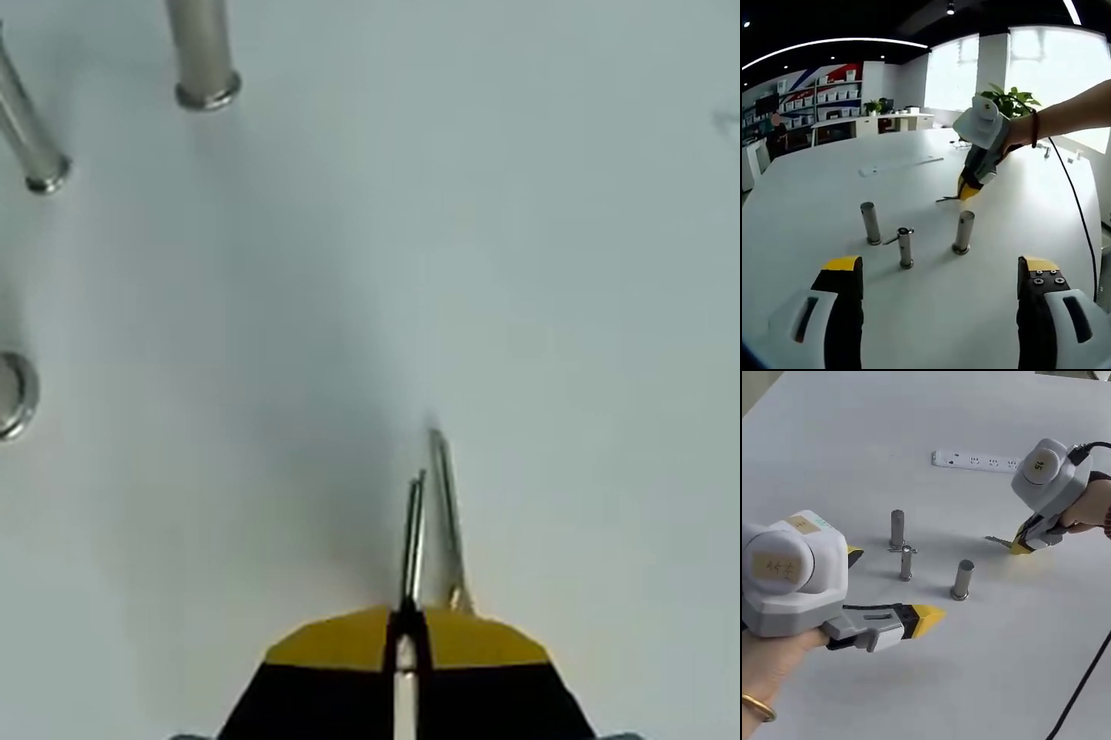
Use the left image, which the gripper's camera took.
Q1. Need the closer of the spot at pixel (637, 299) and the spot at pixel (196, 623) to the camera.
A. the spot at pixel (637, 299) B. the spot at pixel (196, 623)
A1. B

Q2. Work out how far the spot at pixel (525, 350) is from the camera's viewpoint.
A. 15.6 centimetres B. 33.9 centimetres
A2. A

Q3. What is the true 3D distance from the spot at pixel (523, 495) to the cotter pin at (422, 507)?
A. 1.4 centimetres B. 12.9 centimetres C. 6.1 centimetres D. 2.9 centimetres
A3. D

